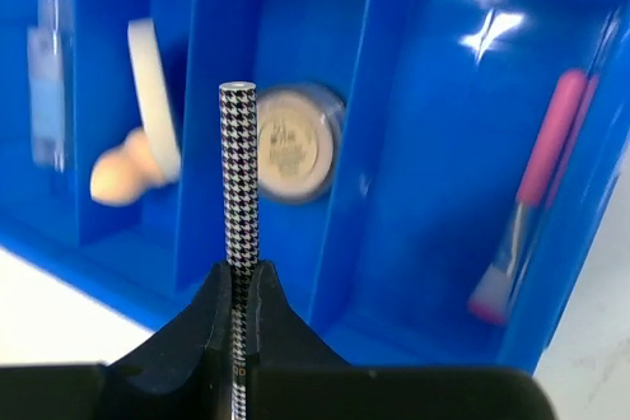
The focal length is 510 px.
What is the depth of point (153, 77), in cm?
23.7
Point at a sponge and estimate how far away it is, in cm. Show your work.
Location: (125, 177)
Edge pixels: (110, 152), (138, 199)
Size in pixels = √((138 - 110)² + (199 - 152)²) = 55 px
Actual size ≈ 3.3 cm
Distance from the camera = focal length · actual size / size in pixels = 510 · 3.3 / 55 = 30.6 cm
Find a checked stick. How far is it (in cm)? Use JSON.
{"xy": [238, 172], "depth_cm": 13.2}
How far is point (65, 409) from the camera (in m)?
0.032
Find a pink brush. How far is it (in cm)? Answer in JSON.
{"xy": [537, 196], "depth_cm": 22.5}
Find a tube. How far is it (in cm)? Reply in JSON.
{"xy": [49, 102], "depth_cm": 33.0}
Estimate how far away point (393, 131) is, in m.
0.253
